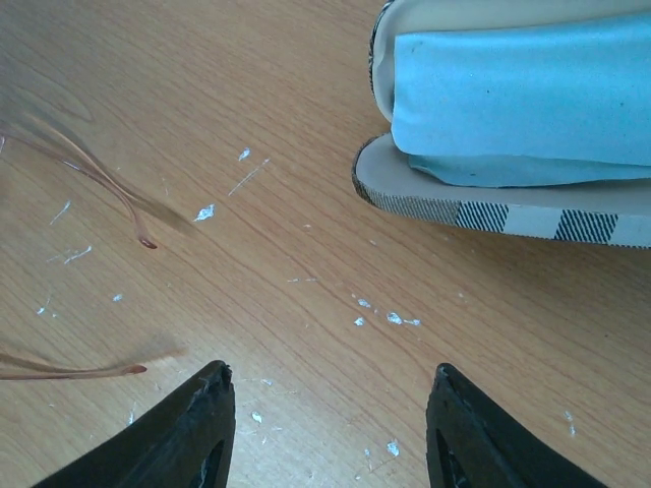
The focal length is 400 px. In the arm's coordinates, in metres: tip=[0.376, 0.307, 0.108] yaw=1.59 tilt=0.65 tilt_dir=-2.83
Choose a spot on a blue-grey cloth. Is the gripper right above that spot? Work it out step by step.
Blue-grey cloth: at (543, 106)
Going straight down, the gripper lands at: (376, 337)
Gap right in the image ~ 0.074 m
Gap up in the image ~ 0.097 m
Image right, in the arm's axes = (cos(yaw), sin(yaw)) = (cos(1.59), sin(1.59)) = (-0.019, 1.000)
Image up, in the arm's axes = (-sin(yaw), cos(yaw)) = (-1.000, -0.019)
Move = gap right * image right + gap up * image up = 0.074 * (-0.019, 1.000) + 0.097 * (-1.000, -0.019) = (-0.098, 0.072) m
New position = tip + move = (0.376, 0.307) + (-0.098, 0.072) = (0.278, 0.379) m
Length of the move = sqrt((-0.098)**2 + 0.072**2) = 0.122 m
Lined up (within 0.02 m)? 0.122 >= 0.02, so no
